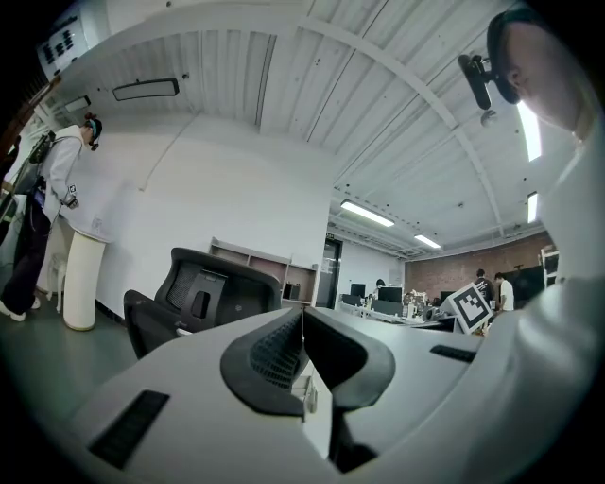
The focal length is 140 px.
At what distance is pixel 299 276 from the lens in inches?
47.81

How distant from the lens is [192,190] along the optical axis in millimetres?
1132

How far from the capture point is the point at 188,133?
1216mm

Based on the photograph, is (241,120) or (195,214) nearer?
(195,214)

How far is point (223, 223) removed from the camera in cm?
116.9

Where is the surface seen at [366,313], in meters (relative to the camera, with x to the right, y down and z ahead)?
(1.513, 1.720, 2.880)

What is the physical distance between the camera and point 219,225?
3.794 feet

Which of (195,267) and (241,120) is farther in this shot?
(241,120)

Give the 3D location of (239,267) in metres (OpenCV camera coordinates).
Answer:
(-0.128, 0.062, 0.284)

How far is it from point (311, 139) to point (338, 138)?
36.3cm

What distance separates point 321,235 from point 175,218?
55.45 inches

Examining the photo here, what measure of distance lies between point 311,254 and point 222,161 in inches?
52.84

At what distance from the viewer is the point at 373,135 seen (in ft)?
4.649

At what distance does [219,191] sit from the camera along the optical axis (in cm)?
121.6

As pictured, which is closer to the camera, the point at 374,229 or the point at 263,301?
the point at 263,301

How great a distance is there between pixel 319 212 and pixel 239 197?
81.8 cm

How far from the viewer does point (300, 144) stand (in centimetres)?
166.1

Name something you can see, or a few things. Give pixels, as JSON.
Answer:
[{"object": "chair", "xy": [202, 294]}]
